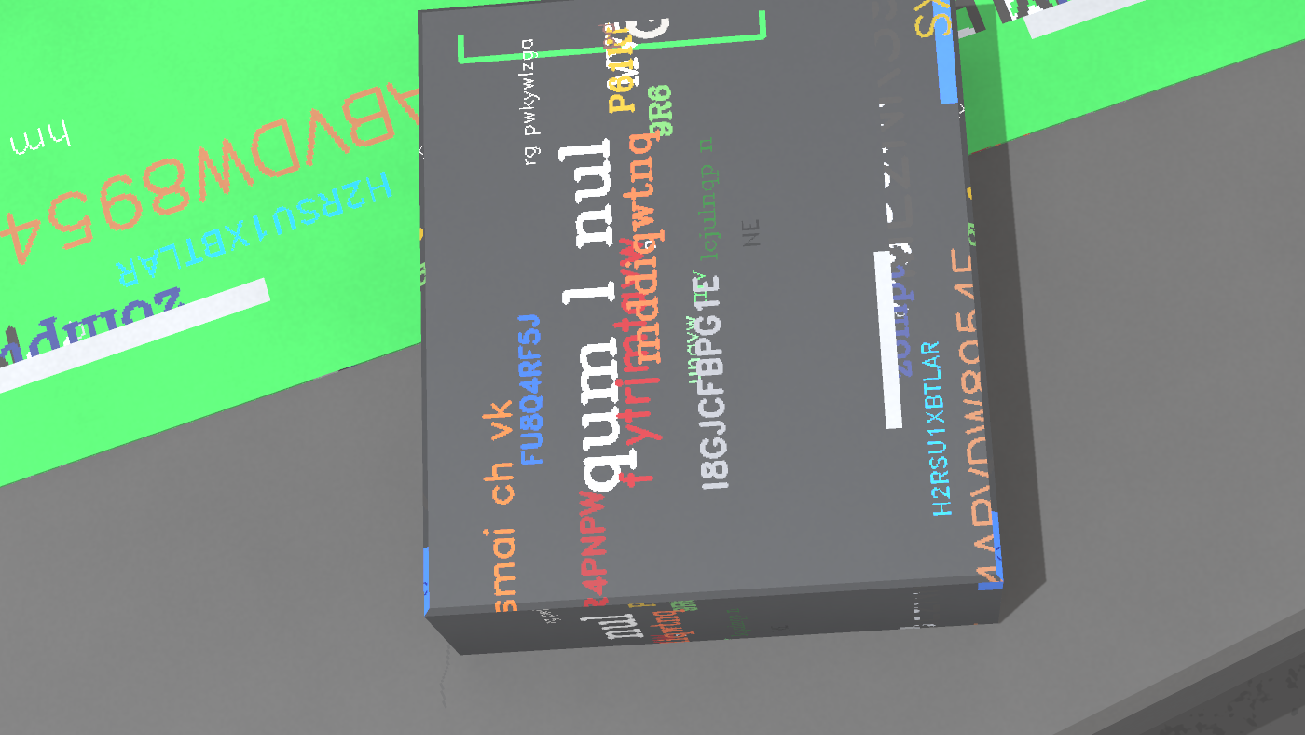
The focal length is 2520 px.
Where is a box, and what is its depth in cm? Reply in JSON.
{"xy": [699, 324], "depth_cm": 32.0}
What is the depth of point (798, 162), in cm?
32.5
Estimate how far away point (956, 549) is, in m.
0.31
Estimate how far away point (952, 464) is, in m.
0.31
